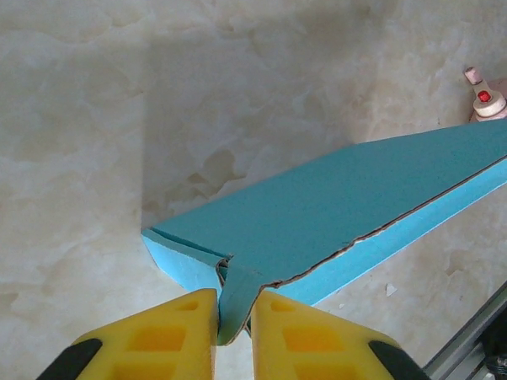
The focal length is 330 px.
Is the box at x=338, y=208 within a radius of 10 centimeters around the gripper fingertips? True or false?
True.

